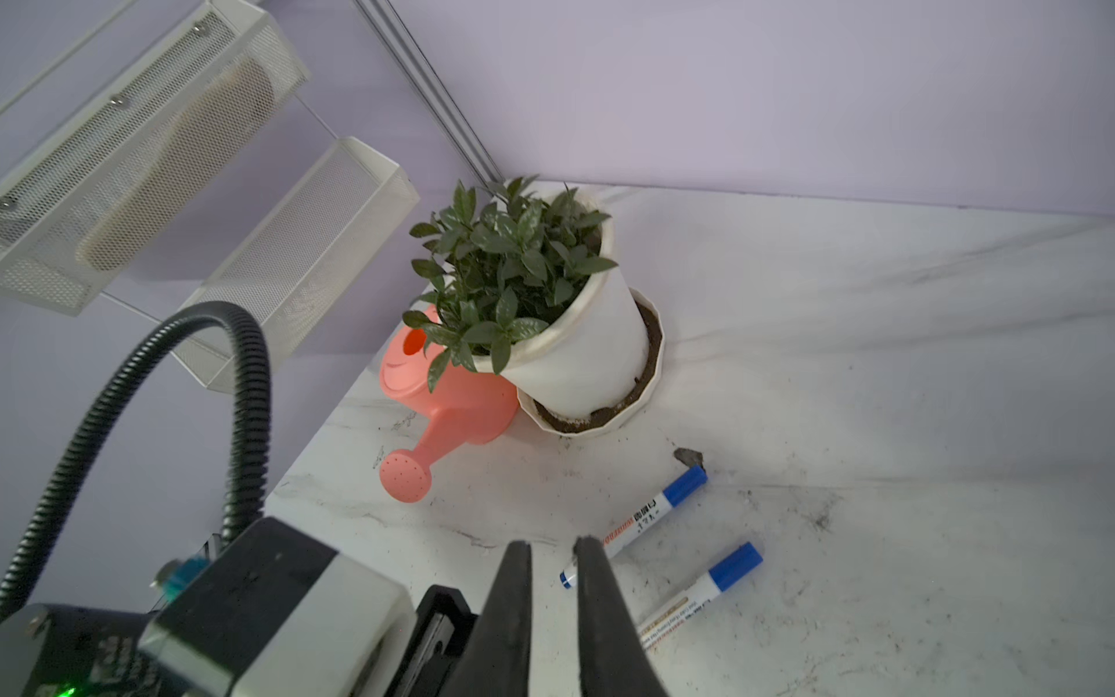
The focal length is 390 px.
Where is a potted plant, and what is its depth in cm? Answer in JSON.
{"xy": [594, 356], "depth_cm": 30.8}
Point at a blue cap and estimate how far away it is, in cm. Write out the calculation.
Location: (745, 557)
Edges: (714, 583), (755, 550)
Size in pixels = sqrt((755 - 714)^2 + (583 - 550)^2) = 53 px
Physical size ≈ 3.4 cm
Depth = focal length * physical size / size in pixels = 390 * 3.4 / 53 = 25.0 cm
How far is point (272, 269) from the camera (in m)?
0.53
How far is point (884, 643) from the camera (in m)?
0.22
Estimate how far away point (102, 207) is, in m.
0.34
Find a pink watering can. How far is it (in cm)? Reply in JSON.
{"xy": [470, 408], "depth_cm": 38.7}
